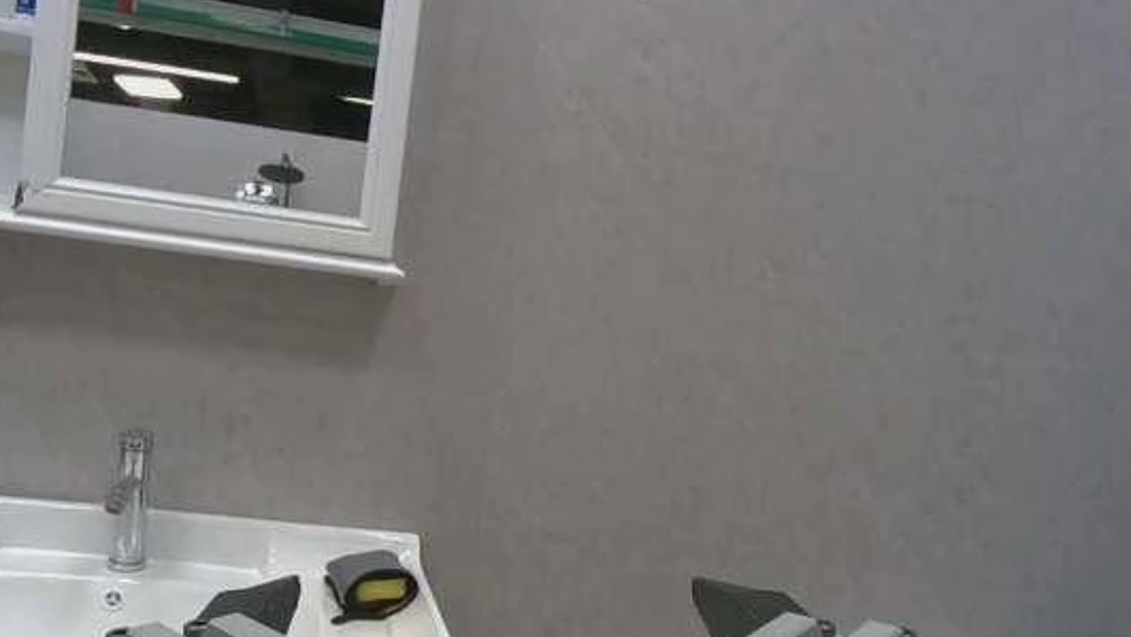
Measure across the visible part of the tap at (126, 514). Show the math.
True size ≈ 19.6 cm
Opposite edges: (123, 572), (131, 431)
Apparent size = √((131 - 123)² + (572 - 431)²) = 141 px
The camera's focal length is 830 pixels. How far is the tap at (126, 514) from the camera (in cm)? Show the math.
Depth = focal length × true size / apparent size = 830 × 19.6 / 141 = 115.4 cm
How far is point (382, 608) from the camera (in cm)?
106.7
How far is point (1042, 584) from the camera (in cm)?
141.3
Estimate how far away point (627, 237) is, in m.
1.277
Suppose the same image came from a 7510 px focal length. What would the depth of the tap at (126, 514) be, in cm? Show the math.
Depth = focal length × true size / apparent size = 7510 × 19.6 / 141 = 1043.9 cm
